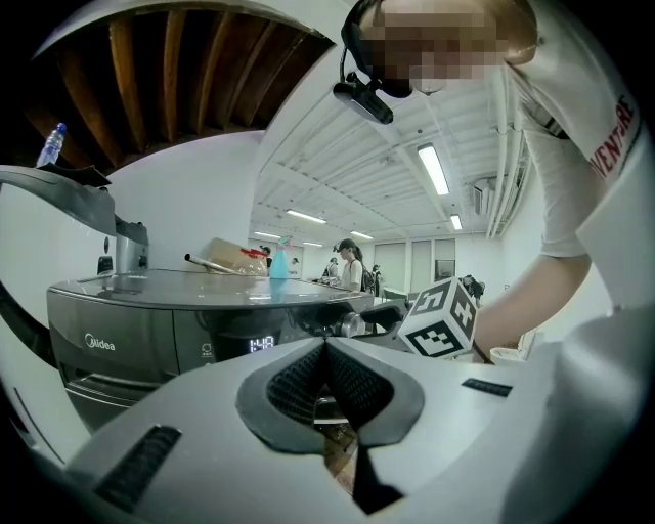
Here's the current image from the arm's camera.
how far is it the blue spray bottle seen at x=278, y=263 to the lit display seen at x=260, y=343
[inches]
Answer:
19.3 in
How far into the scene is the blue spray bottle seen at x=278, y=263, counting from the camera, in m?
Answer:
0.646 m
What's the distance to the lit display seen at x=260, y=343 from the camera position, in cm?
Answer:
17.8 cm
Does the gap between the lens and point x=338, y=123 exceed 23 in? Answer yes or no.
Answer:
yes
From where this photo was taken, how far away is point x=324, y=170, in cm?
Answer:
245.2 cm
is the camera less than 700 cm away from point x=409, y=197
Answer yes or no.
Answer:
yes
